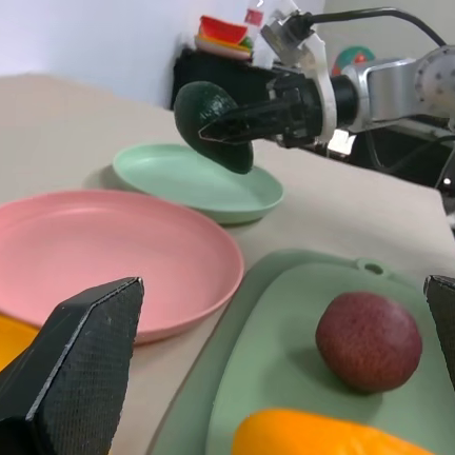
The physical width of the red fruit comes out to 2.4 inches.
